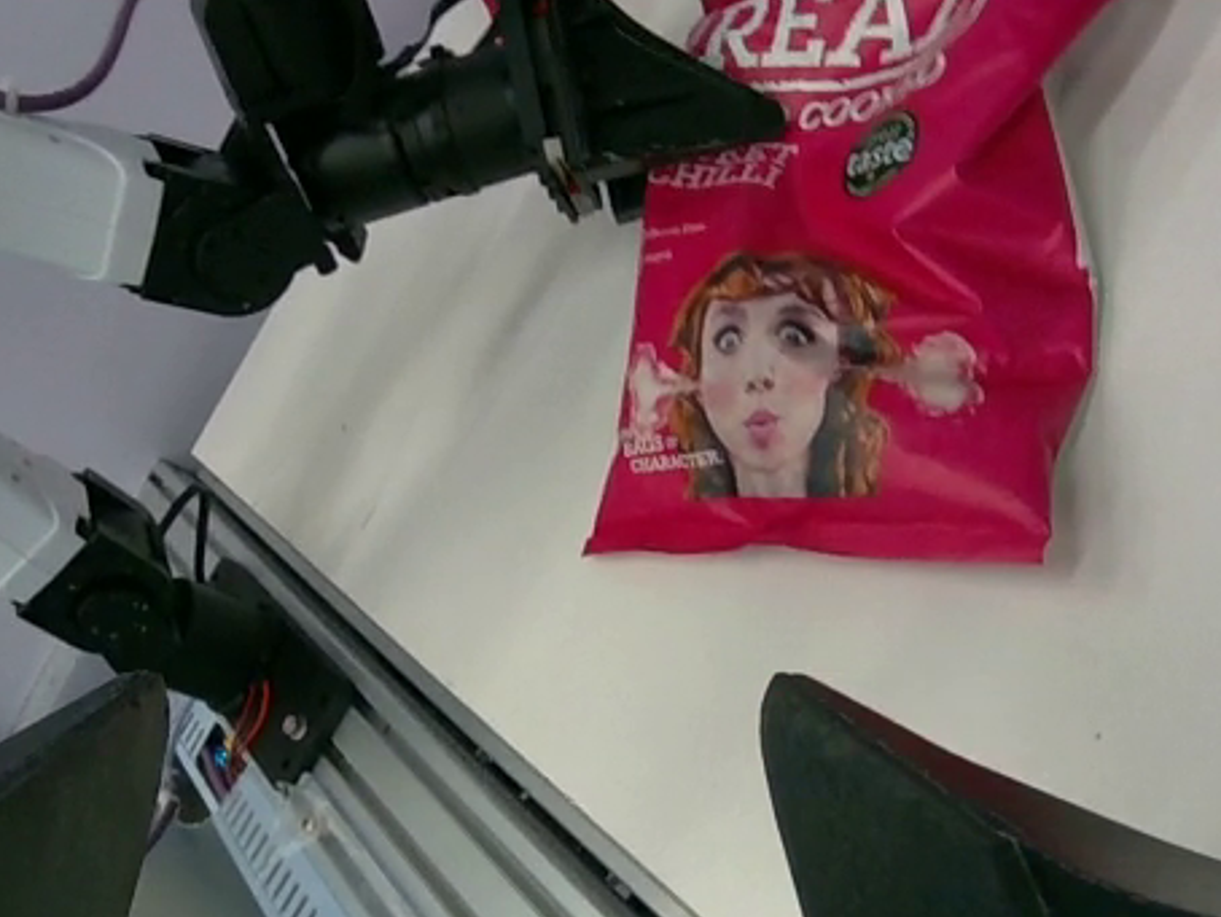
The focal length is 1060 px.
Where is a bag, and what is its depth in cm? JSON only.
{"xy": [867, 297], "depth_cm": 36.1}
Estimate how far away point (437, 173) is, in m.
0.456
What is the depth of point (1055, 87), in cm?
38.3
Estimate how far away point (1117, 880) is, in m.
0.073
